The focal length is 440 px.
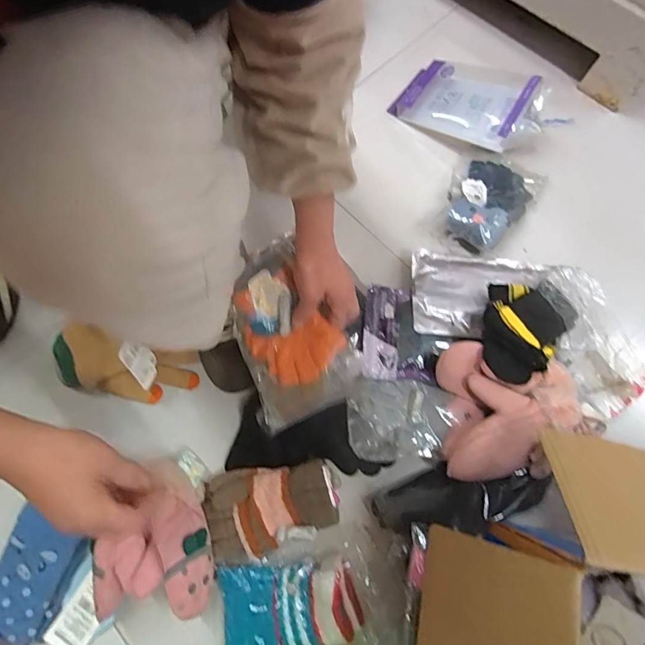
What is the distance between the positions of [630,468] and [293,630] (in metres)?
0.41

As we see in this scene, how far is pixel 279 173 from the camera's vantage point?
414 millimetres

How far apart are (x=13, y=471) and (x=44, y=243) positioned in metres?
0.24

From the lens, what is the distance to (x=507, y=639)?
395 millimetres

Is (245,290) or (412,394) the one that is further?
(412,394)

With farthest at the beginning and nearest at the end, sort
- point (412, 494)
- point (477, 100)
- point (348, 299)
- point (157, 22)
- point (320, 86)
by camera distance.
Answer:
point (477, 100), point (412, 494), point (348, 299), point (320, 86), point (157, 22)

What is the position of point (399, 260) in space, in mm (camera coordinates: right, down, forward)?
(120, -98, 669)

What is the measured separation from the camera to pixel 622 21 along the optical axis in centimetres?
62.3

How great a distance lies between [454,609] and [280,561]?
0.703 ft

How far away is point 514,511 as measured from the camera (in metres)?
0.56

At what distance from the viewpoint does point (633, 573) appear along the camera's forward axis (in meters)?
0.37

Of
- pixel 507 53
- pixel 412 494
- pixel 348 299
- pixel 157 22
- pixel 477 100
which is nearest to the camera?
pixel 157 22

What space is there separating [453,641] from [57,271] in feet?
1.49

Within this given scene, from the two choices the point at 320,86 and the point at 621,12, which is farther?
the point at 621,12

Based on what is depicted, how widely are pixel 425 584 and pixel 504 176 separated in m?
0.57

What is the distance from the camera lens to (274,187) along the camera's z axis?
0.42m

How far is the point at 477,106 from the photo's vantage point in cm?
68.6

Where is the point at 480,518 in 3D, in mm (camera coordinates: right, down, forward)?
(194, 237, 562)

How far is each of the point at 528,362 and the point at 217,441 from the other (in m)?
0.42

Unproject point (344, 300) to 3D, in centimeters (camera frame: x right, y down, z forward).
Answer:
(2.5, -2.8, 50.8)

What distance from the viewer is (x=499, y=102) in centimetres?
66.7

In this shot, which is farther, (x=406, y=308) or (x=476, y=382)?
(x=406, y=308)

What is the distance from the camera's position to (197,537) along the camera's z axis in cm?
53.2
